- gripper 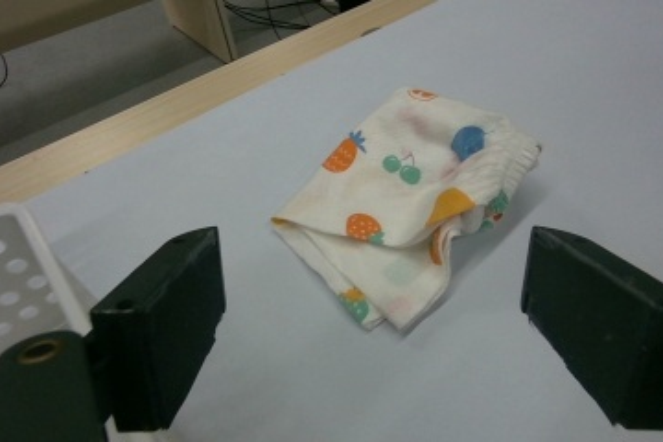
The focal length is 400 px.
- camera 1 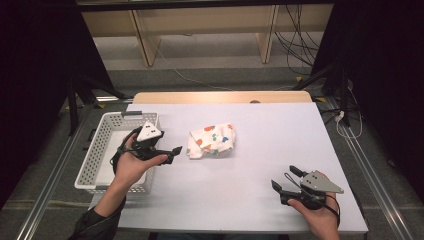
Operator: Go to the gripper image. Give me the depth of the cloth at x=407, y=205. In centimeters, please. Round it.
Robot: 28 cm
